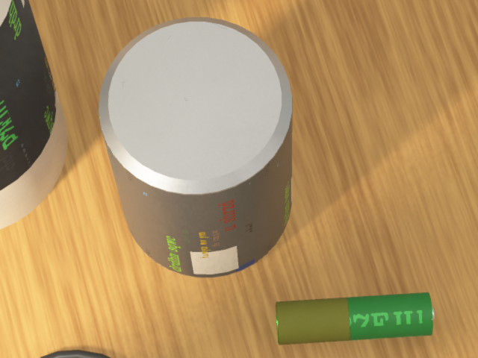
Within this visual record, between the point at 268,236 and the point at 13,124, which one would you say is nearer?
the point at 13,124

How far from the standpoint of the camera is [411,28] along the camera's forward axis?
0.771 metres

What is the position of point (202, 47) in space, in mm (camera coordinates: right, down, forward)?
(-14, -51, 648)

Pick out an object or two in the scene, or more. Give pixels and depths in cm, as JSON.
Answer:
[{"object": "battery", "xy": [354, 318], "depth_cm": 70.3}]

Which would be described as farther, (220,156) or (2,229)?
(2,229)

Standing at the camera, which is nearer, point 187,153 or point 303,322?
point 187,153

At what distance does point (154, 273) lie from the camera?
28.81 inches

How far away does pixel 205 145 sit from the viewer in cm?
63.4

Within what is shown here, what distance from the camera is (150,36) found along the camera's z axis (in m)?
0.651

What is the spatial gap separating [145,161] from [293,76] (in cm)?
15.0

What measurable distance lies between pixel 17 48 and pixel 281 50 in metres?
0.172

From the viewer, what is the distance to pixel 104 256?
0.735m

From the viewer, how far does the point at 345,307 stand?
70.5cm

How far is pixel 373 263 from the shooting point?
0.730 m

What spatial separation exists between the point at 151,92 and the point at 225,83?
2.9 centimetres

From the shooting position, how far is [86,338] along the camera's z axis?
722mm

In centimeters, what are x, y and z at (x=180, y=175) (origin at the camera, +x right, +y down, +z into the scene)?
(-2.2, -0.1, 62.9)

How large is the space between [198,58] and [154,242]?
9.3 centimetres
